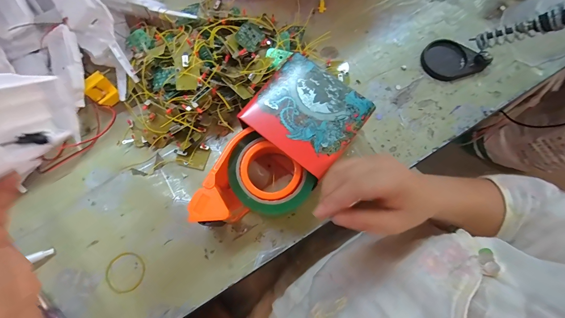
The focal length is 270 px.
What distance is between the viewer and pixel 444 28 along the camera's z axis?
435mm

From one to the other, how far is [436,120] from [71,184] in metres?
0.524

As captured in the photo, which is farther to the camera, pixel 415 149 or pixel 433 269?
pixel 415 149

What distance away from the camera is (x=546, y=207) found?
296 millimetres

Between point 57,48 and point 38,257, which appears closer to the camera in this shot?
point 38,257

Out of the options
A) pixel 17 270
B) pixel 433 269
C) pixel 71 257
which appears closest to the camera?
pixel 17 270

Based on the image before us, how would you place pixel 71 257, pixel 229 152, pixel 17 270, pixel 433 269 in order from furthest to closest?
pixel 71 257
pixel 229 152
pixel 433 269
pixel 17 270

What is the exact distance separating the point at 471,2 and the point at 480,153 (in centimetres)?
75.1

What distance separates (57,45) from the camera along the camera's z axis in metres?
0.380

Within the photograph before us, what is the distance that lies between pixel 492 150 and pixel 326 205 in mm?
1018

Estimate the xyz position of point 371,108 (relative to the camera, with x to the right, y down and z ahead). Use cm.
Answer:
(9.8, -5.6, 30.3)

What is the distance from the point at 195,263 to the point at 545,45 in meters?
0.606

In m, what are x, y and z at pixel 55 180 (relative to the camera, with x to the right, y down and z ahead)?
(-0.316, 0.029, 0.380)

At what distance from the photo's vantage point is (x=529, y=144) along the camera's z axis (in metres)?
0.846

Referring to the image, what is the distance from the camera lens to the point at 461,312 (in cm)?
21.0

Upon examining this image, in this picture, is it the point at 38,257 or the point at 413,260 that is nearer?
the point at 413,260

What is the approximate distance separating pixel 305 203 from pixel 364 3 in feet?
1.128

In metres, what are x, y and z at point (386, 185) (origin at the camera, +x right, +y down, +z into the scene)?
(0.087, 0.022, 0.229)

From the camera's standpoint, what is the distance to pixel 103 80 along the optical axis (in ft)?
1.247

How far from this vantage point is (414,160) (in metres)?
0.381

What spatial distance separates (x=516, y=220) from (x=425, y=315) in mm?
172

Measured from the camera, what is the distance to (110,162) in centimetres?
38.9

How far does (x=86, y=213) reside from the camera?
1.210ft
